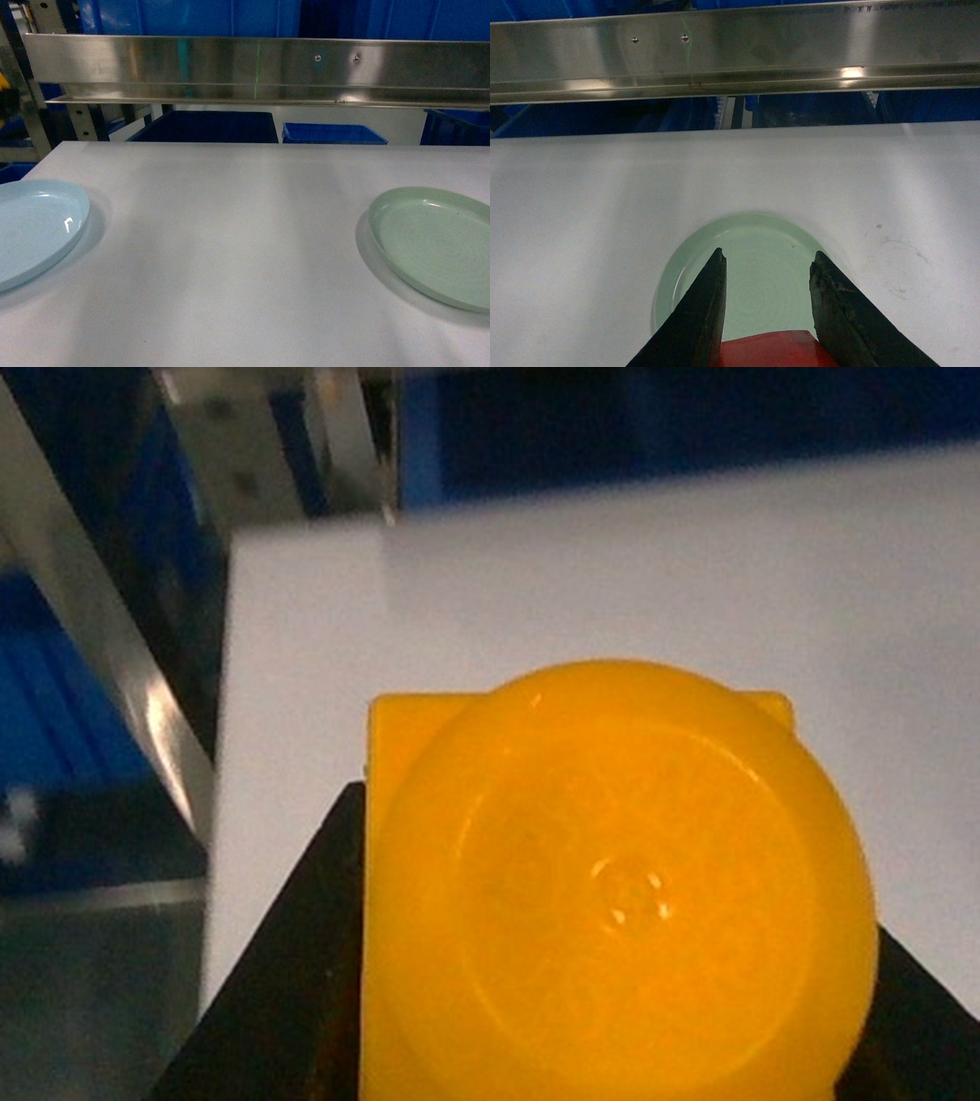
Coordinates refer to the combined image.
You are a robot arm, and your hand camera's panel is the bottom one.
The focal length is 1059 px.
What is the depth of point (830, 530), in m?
0.329
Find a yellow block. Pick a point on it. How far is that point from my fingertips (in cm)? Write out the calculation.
Where the fingertips would meet: at (530, 828), depth ~ 10.0 cm
Yellow block: at (618, 924), depth ~ 6.2 cm
Ahead = object depth - fingertip depth = 6.2 - 10.0 = -3.8 cm
Right of the fingertips ~ 0.2 cm
Down from the fingertips ~ -0.3 cm
Total distance = sqrt(ahead**2 + right**2 + down**2) = sqrt((-3.8)**2 + 0.2**2 + (-0.3)**2) = 3.8 cm
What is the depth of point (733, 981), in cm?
5.8
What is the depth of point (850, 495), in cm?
33.9
